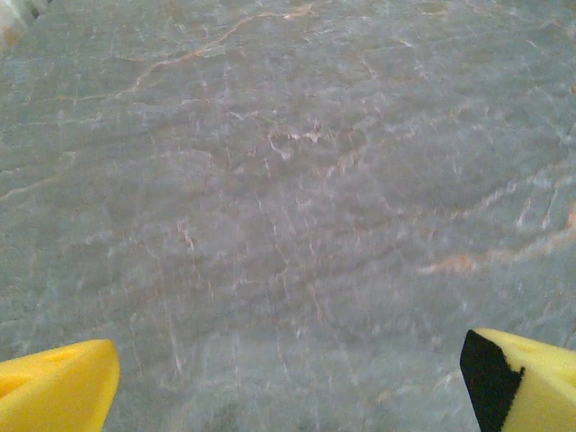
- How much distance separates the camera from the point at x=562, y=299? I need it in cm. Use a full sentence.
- The distance from the camera to the point at x=562, y=299 comes out to 17.6cm.
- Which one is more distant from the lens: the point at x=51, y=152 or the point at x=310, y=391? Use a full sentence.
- Between the point at x=51, y=152 and the point at x=310, y=391, the greater distance from the camera belongs to the point at x=51, y=152.
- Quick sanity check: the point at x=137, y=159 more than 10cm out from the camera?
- Yes.
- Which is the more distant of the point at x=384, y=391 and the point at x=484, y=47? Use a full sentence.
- Ranking the point at x=384, y=391 and the point at x=484, y=47 by depth, the farther comes out as the point at x=484, y=47.
